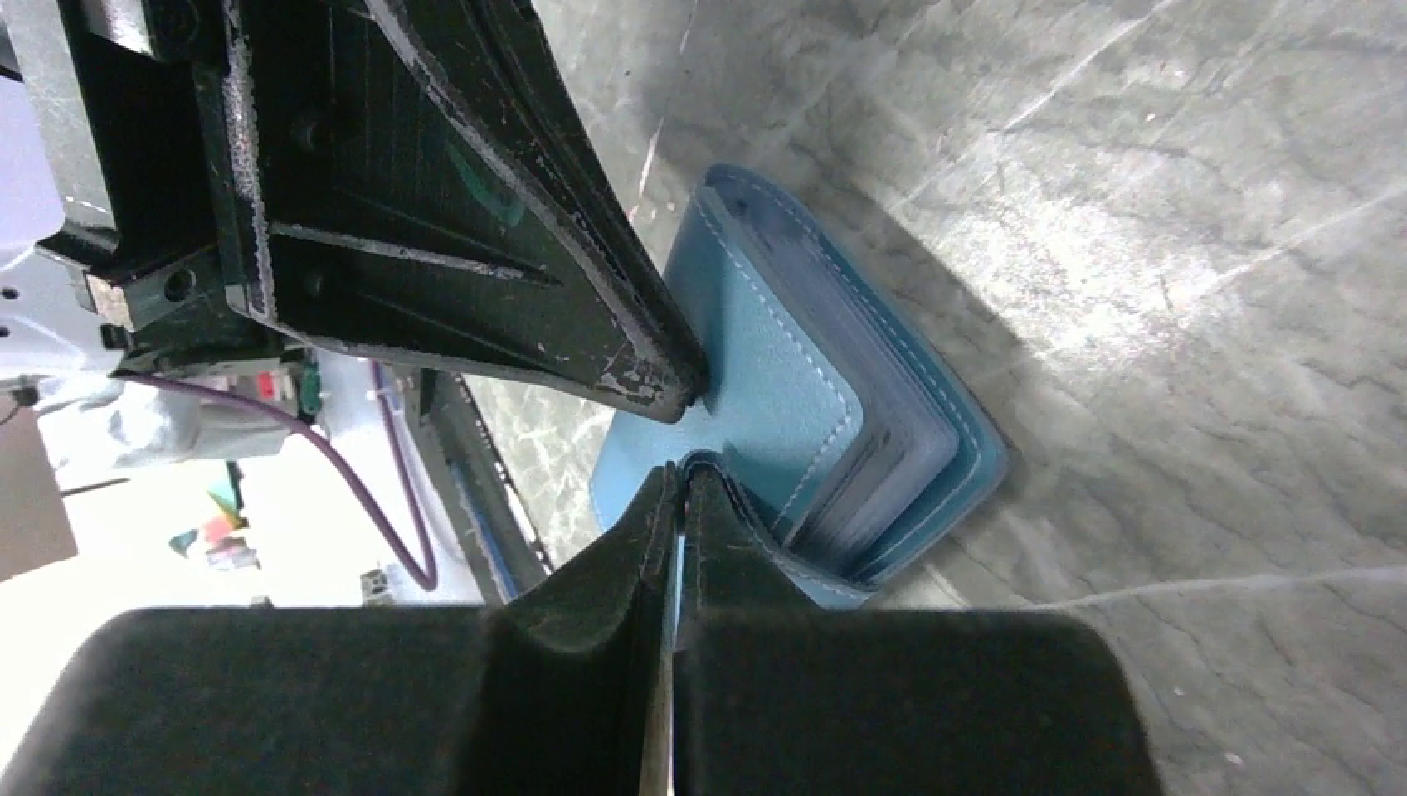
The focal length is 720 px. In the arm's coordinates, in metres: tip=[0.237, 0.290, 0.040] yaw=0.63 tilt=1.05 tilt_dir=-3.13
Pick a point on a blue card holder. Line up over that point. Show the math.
Blue card holder: at (778, 413)
Where the gripper would land: (803, 449)
Gap right in the picture ~ 0.020 m, after correcting for the viewing angle (in raw pixels, the point is left of the landing spot)
Gap up in the picture ~ 0.020 m
Picture right, in the arm's axes = (cos(yaw), sin(yaw)) = (cos(0.63), sin(0.63)) = (0.808, 0.589)
Picture up, in the arm's axes = (-sin(yaw), cos(yaw)) = (-0.589, 0.808)
Move = gap right * picture right + gap up * picture up = 0.020 * (0.808, 0.589) + 0.020 * (-0.589, 0.808) = (0.004, 0.028) m
Target = tip + move = (0.237, 0.290) + (0.004, 0.028) = (0.241, 0.318) m
Length of the move = sqrt(0.004**2 + 0.028**2) = 0.028 m
Lined up already (within 0.02 m)? 0.028 >= 0.02, so no
